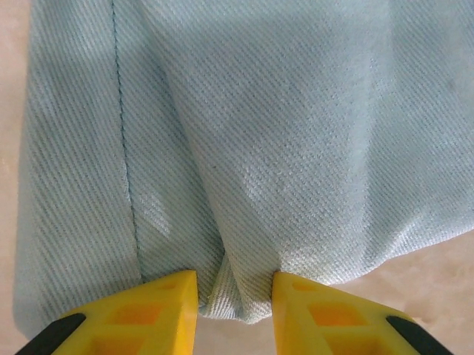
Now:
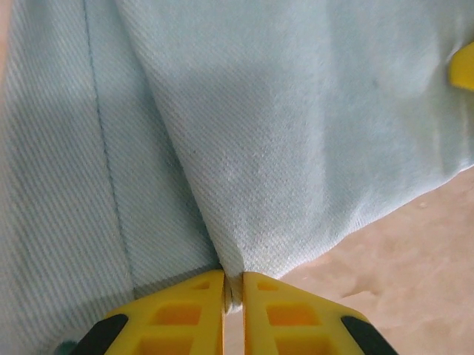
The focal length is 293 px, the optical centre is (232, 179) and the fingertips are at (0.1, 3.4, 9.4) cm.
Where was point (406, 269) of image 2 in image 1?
[467, 298]
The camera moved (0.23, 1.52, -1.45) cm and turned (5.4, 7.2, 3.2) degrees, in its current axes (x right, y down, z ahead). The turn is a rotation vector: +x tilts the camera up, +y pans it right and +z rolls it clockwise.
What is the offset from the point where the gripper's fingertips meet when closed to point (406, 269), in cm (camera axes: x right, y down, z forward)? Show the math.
Match in image 1: (467, 298)
Lens distortion: small
Corrected for the turn = (467, 298) rotated by (-5.4, -7.2, -3.2) degrees = (426, 307)
Disparity in y = 307 - 269 = 38 px
Pixels from centre = 307 - 179 = 128 px
Depth = (focal length · move down - pixels from centre · move ahead) / disparity = (293 · 1.52 - 128 · (-1.45)) / 38 = (445.36 - (-185.6)) / 38 = 630.96 / 38 = 16.6 cm
Right of the camera ≈ 10.1 cm
Down from the camera ≈ 5.2 cm
Offset = (right, down, depth) - fingertips = (10.1, 5.2, 16.6) - (0.1, 3.4, 9.4) = (10.0, 1.8, 7.2) cm
Between the fingers? no
